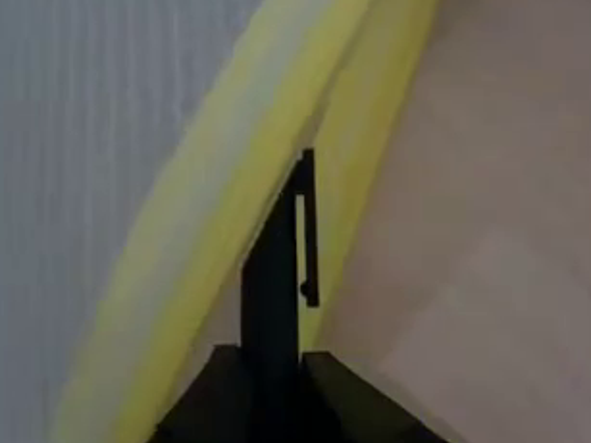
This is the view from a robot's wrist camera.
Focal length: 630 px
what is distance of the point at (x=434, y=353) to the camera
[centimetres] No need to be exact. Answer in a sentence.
The estimated depth of the point at (x=434, y=353) from the camera is 15cm.
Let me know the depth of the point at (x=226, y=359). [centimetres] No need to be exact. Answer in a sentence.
The distance between the lens and the point at (x=226, y=359) is 10cm.
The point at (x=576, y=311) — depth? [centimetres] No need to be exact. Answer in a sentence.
The camera sees the point at (x=576, y=311) at a depth of 16cm.
